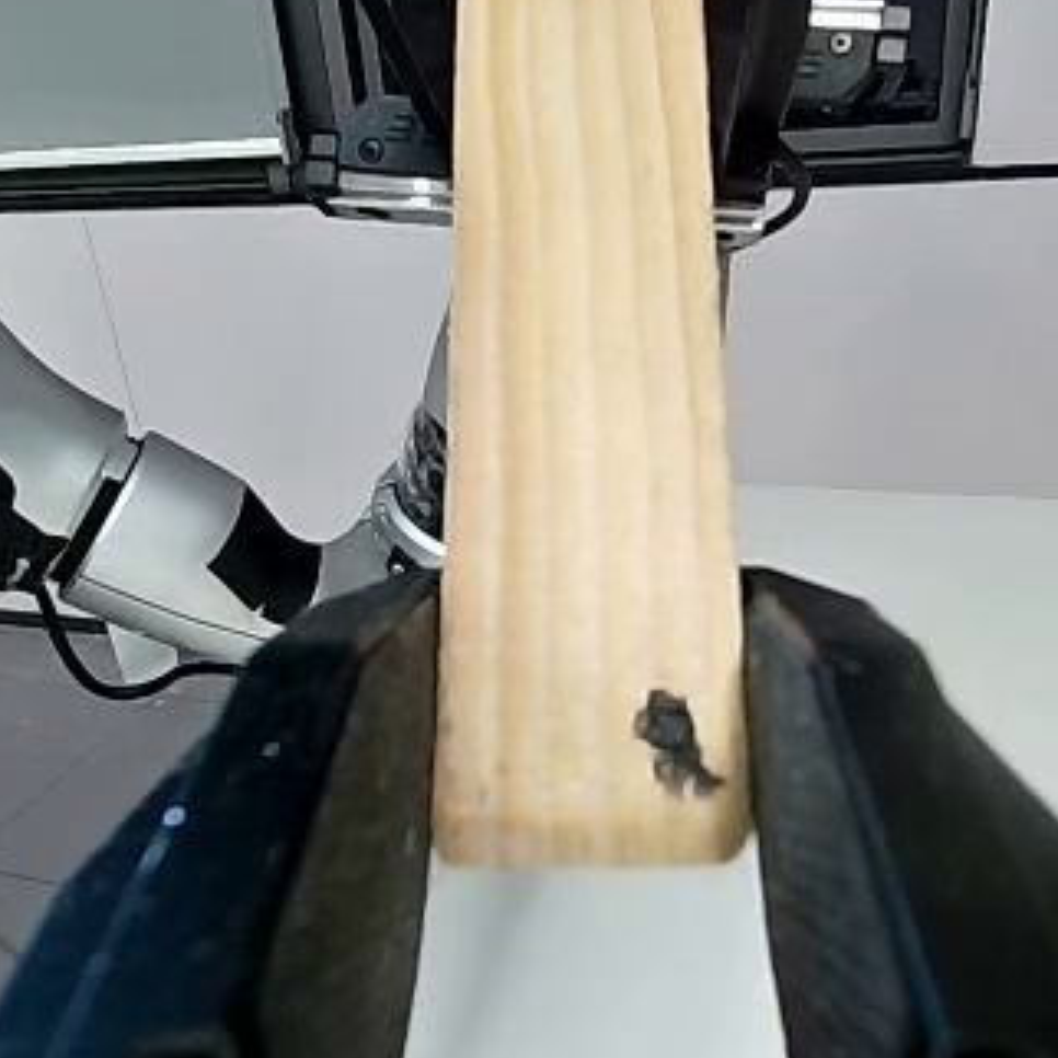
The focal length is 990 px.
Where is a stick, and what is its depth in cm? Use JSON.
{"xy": [579, 185], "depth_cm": 11.4}
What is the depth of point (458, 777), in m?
0.092
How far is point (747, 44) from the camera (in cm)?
14.5
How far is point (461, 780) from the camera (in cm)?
9.2
